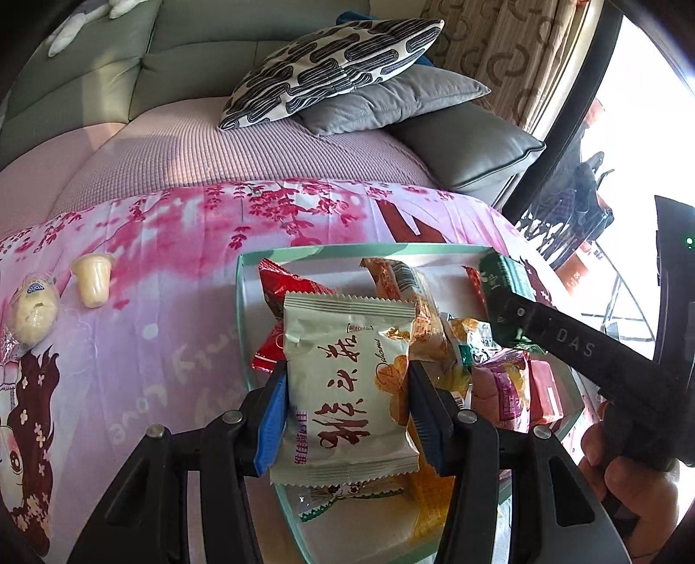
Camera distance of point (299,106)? Depth: 37.3 centimetres.
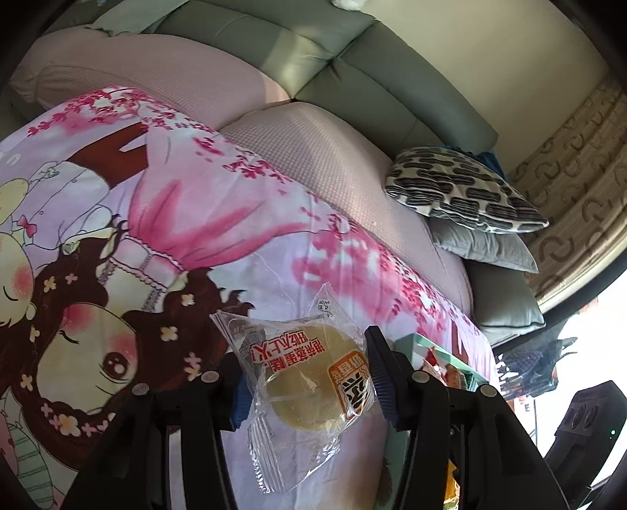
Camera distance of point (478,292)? Depth: 56.6 centimetres.
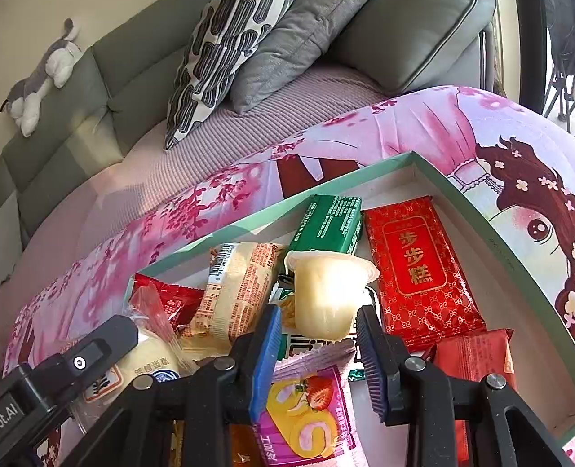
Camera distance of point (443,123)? Depth: 25.4 centimetres.
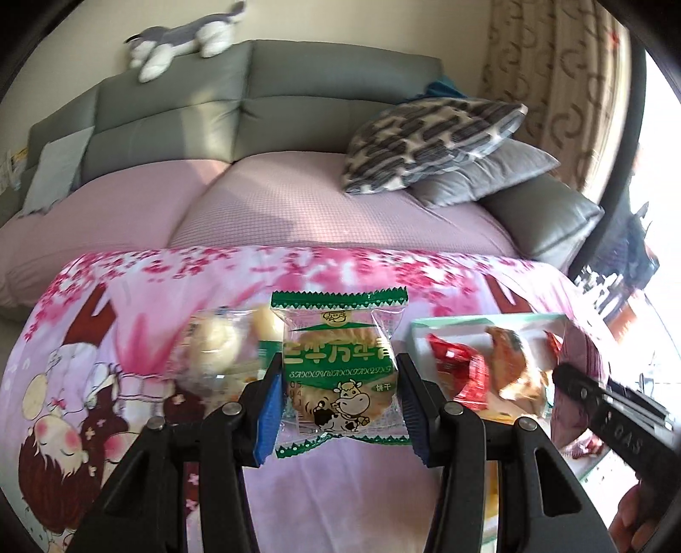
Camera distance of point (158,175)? Depth: 58.5 centimetres.
